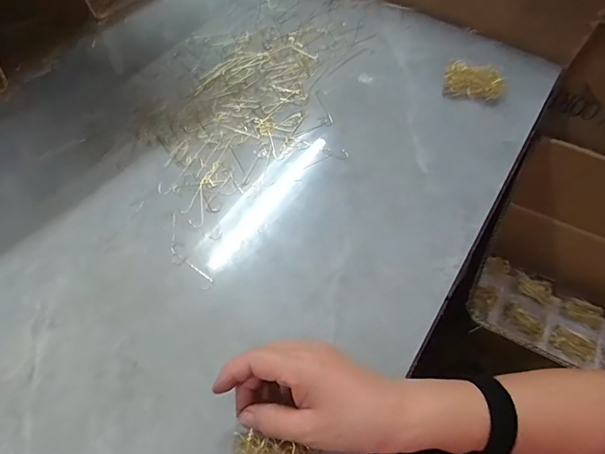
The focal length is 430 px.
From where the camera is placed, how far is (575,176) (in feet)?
2.200

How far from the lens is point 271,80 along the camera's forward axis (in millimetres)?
580

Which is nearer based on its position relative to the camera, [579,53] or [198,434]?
[198,434]

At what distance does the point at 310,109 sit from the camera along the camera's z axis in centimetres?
54.7

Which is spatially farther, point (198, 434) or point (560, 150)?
point (560, 150)

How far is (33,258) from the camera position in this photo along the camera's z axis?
0.422 metres

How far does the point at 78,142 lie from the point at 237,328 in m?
0.302

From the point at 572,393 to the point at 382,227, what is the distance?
21.9cm

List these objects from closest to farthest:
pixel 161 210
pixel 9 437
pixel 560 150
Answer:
pixel 9 437 → pixel 161 210 → pixel 560 150

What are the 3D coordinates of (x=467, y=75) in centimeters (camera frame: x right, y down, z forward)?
(21.3, -19.5, 55.2)

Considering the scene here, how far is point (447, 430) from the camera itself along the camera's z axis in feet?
0.978

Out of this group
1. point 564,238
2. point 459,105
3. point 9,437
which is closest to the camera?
point 9,437

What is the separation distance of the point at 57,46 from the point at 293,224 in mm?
459

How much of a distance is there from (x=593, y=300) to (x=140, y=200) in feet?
2.711

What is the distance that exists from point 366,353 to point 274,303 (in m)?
0.094

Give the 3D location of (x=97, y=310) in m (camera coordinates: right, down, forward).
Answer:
(-0.190, 0.078, 0.397)

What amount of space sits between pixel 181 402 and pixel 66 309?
14.3cm

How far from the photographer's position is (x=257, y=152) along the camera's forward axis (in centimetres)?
50.3

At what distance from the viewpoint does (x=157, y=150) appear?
50.3 cm

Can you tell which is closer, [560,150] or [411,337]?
[411,337]

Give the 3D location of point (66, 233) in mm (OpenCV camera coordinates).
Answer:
(-244, 6, 439)

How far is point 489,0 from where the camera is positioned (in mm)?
670

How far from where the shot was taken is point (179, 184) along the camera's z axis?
1.558 ft
